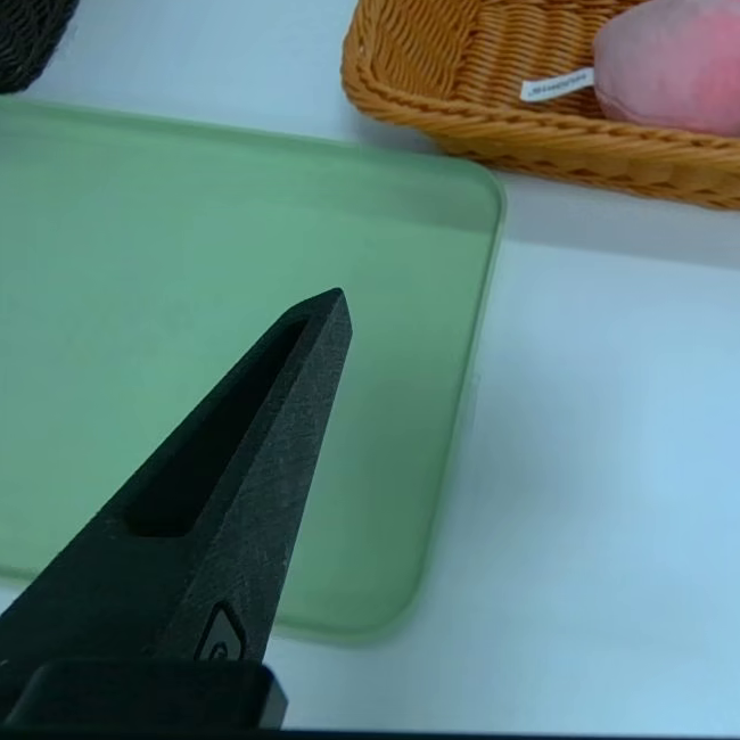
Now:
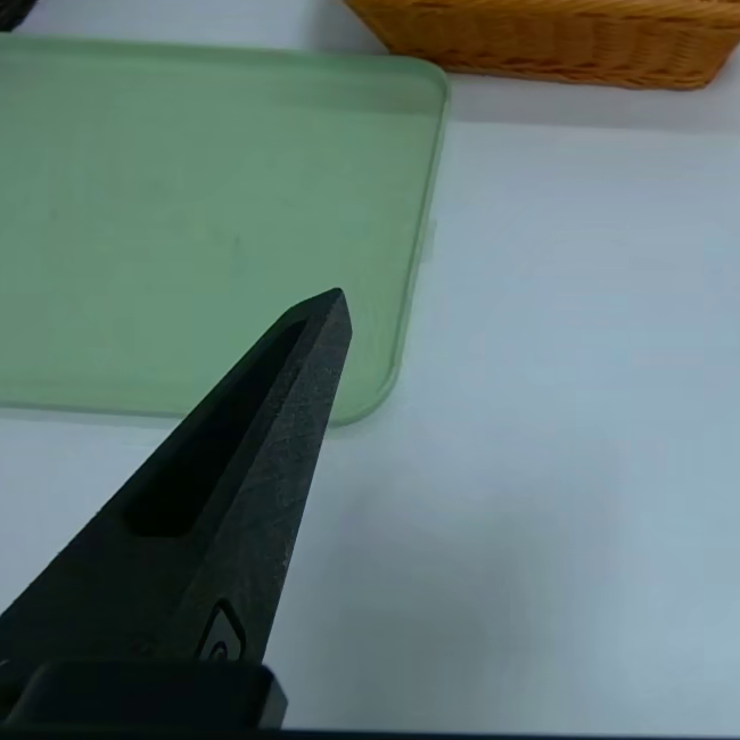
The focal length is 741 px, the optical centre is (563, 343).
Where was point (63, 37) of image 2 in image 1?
[82, 107]
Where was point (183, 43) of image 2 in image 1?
[212, 124]
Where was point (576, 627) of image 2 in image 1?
out of view
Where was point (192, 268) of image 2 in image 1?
hidden
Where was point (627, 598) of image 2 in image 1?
out of view
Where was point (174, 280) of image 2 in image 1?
hidden
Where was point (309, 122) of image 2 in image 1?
[346, 234]
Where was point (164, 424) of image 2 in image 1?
hidden
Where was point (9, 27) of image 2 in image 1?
[27, 83]
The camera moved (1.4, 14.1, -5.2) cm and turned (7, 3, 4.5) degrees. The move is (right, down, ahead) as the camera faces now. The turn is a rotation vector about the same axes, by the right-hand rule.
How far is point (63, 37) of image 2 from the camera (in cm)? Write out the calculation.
Match in image 1: (82, 107)
Lens distortion: too large to triangulate
Depth by eye ≈ 49.1 cm
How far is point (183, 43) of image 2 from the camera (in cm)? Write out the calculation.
Match in image 1: (212, 124)
Lens distortion: small
With the camera's turn undone = (212, 124) rotated by (-7, -3, -4.5) degrees = (160, 244)
Disparity in y = 244 - 43 = 201 px
Pixels from centre = 244 - 343 = -99 px
Depth = (focal length * move down - pixels from centre * move ahead) / disparity = (741 * 14.1 - (-99) * (-5.2)) / 201 = (10448.1 - 514.8) / 201 = 9933.3 / 201 = 49.4 cm
